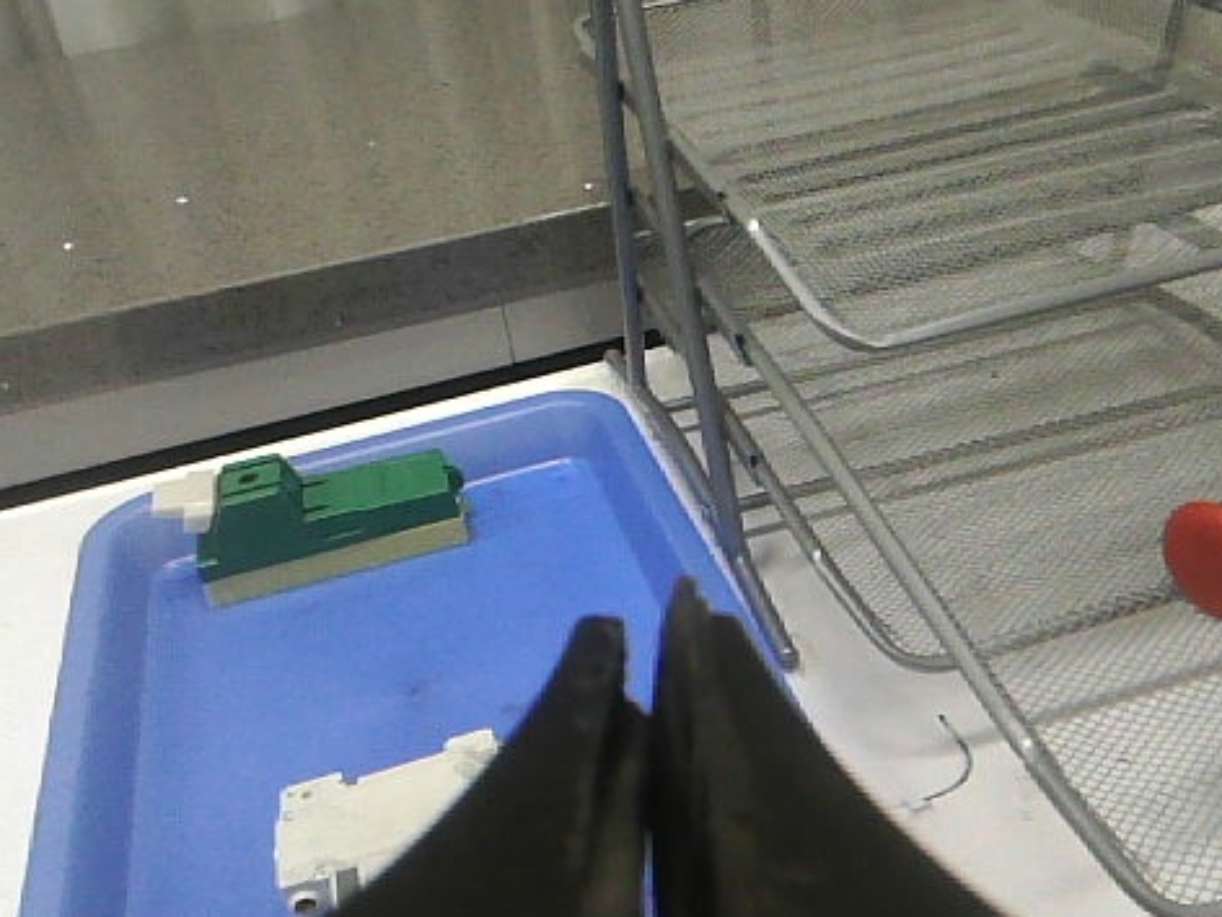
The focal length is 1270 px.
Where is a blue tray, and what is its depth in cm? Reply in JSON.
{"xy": [198, 708], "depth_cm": 52.2}
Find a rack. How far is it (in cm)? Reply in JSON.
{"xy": [1065, 208], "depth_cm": 46.9}
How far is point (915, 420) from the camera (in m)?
0.63
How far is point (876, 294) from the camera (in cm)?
43.0
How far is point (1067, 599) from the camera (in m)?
0.51
